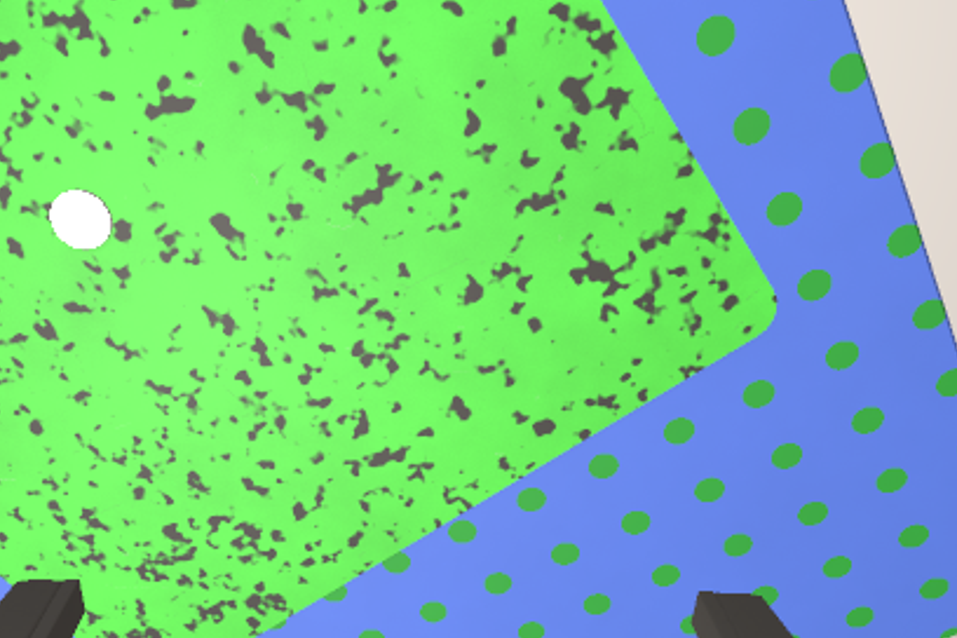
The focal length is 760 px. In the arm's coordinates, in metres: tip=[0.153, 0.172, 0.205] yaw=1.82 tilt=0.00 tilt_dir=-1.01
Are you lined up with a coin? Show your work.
Coin: at (80, 219)
Where the gripper would land: (397, 231)
Gap right in the image ≈ -0.123 m
Gap up in the image ≈ 0.003 m
Image right, in the arm's axes = (cos(yaw), sin(yaw)) = (cos(1.82), sin(1.82)) = (-0.247, 0.969)
Image up, in the arm's axes = (-sin(yaw), cos(yaw)) = (-0.969, -0.247)
Move = gap right · image right + gap up · image up = -0.123 · (-0.247, 0.969) + 0.003 · (-0.969, -0.247) = (0.027, -0.120) m
New position = tip + move = (0.153, 0.172) + (0.027, -0.120) = (0.180, 0.052) m
Distance to move = √(0.027² + (-0.120)²) = 0.123 m
Lined up (within 0.02 m)? 0.123 ≥ 0.02, so no
